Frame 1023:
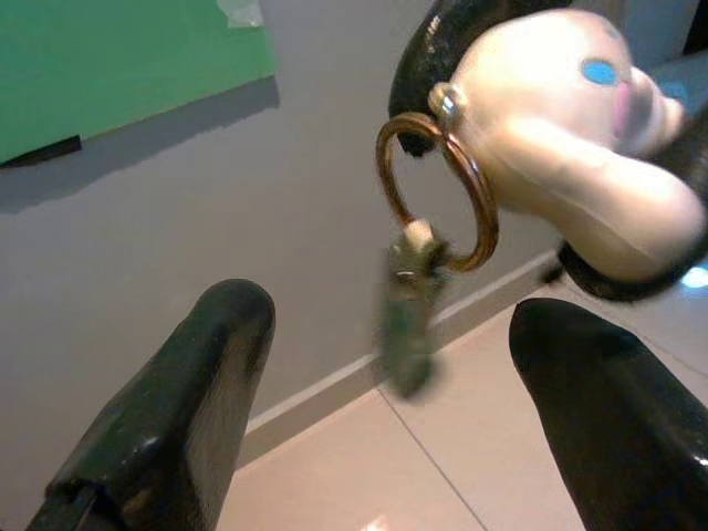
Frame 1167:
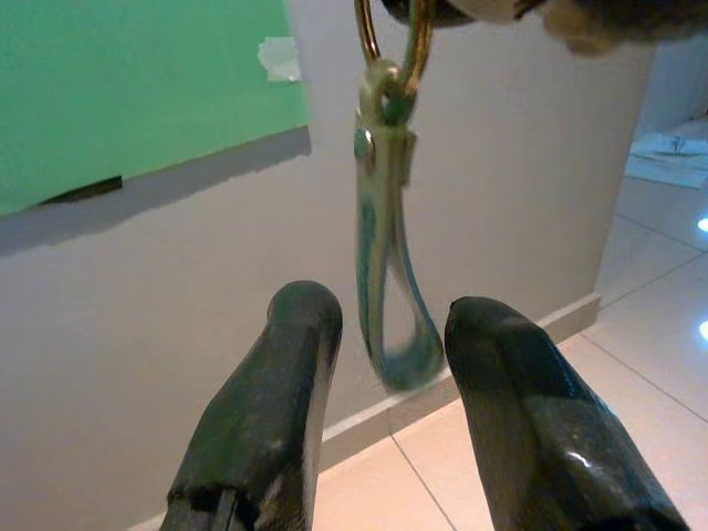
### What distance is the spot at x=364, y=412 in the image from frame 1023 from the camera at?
908 mm

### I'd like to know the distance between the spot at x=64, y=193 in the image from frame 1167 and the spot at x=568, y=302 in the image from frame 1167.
1017 mm

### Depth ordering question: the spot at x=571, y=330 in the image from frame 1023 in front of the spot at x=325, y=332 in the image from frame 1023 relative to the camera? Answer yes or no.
Yes

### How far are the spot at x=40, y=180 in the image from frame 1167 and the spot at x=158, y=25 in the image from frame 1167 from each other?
190 mm

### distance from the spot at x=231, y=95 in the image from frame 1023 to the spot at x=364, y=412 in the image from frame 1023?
641 mm

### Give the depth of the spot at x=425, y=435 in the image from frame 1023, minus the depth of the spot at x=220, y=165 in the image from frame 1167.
335 mm

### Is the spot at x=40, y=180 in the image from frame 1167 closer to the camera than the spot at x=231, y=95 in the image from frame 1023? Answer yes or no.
Yes

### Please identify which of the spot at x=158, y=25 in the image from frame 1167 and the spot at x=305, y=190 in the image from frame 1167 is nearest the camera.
The spot at x=158, y=25 in the image from frame 1167

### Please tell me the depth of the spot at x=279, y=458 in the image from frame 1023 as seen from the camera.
867 mm

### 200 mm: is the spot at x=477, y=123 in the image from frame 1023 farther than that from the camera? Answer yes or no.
No

